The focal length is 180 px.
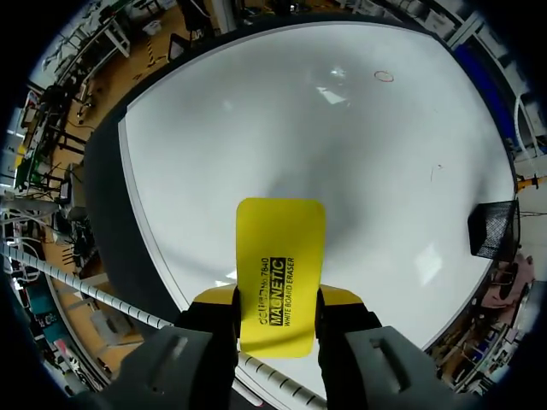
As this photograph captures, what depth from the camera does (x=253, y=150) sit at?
0.170 metres

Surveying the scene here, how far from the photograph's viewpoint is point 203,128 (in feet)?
0.564

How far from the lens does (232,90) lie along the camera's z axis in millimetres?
174

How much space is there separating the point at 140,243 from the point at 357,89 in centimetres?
32.6

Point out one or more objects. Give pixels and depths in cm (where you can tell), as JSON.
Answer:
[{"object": "holder", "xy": [495, 228]}, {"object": "yellow eraser", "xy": [279, 276], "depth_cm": 8.9}]

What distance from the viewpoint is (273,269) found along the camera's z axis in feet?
0.292

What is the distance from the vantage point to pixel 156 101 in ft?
0.576

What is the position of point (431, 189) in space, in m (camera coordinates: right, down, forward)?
(0.194, -0.025, 0.166)

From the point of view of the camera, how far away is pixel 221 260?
0.165 meters

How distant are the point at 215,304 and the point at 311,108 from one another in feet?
0.641

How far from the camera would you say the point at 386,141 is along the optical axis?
169mm

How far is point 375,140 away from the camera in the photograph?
0.169 meters

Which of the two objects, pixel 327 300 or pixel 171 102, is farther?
pixel 171 102

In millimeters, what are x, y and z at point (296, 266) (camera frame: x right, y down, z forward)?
(9, 29, 89)

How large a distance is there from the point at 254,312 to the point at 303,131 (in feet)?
0.540

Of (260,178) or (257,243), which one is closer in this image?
(257,243)

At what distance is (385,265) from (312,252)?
127mm
